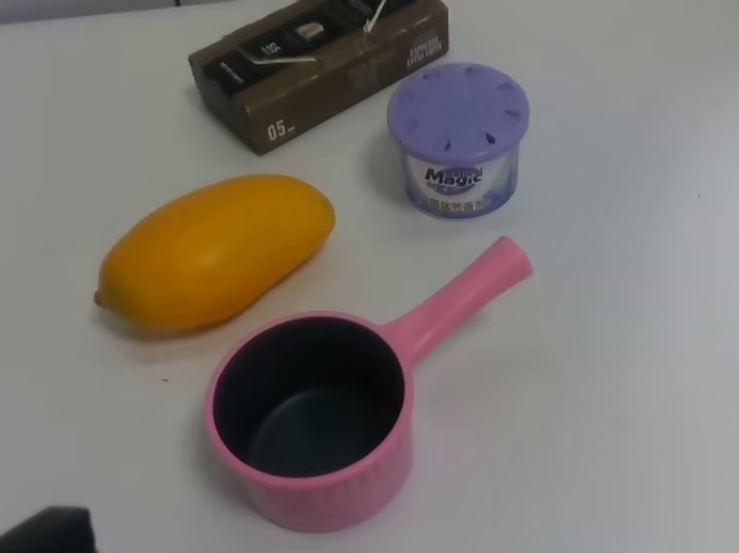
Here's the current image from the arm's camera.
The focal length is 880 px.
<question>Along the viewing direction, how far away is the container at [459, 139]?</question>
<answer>Approximately 17.9 inches.</answer>
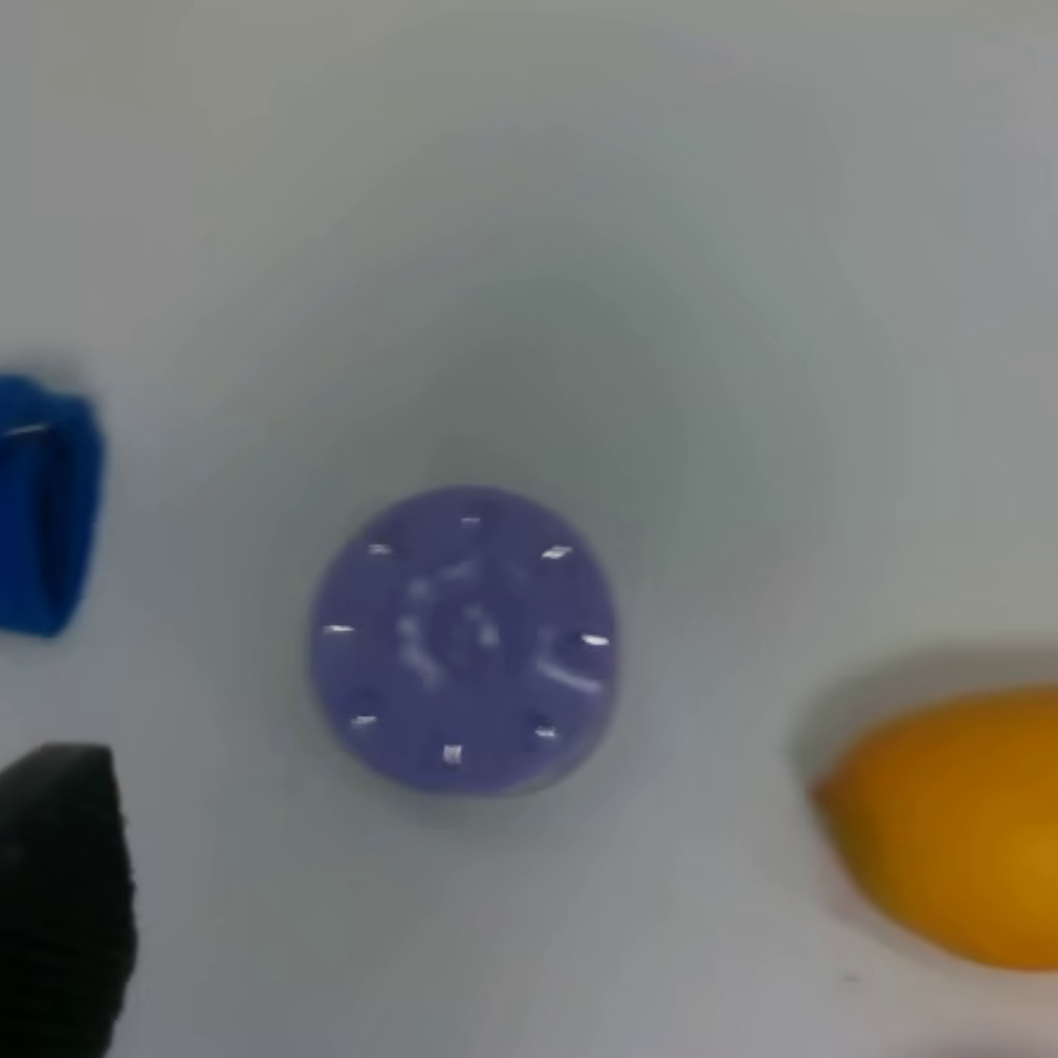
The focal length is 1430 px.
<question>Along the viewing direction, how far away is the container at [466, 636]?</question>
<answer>Approximately 13.5 inches.</answer>
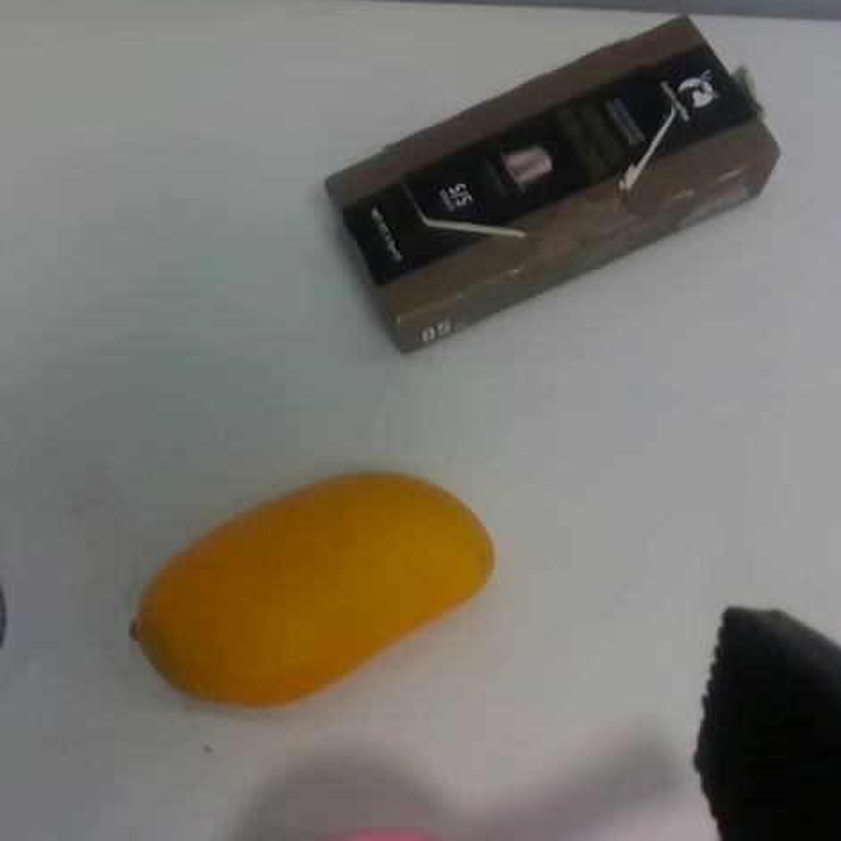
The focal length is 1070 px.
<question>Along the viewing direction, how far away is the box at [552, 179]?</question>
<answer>Approximately 15.0 inches.</answer>
